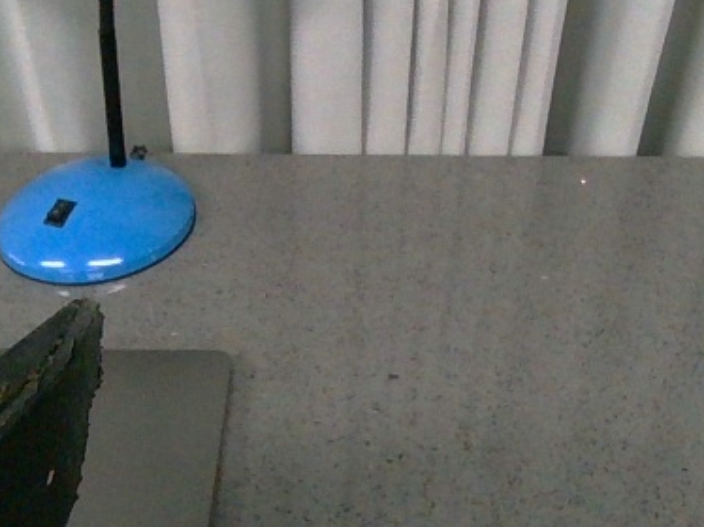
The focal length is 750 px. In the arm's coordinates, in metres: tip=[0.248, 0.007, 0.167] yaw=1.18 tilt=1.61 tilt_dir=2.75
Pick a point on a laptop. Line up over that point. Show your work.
Laptop: at (159, 448)
Spot straight below the gripper: below the image
Error right in the image ≈ -0.100 m
Error up in the image ≈ 0.183 m
Image right, in the arm's axes = (cos(yaw), sin(yaw)) = (cos(1.18), sin(1.18)) = (0.381, 0.925)
Image up, in the arm's axes = (-sin(yaw), cos(yaw)) = (-0.925, 0.381)
Move = error right · image right + error up · image up = -0.100 · (0.381, 0.925) + 0.183 · (-0.925, 0.381) = (-0.207, -0.023) m
Target = tip + move = (0.248, 0.007) + (-0.207, -0.023) = (0.041, -0.016) m
Distance to move = √((-0.207)² + (-0.023)²) = 0.208 m
Lined up to begin with (within 0.02 m)? 0.208 ≥ 0.02, so no
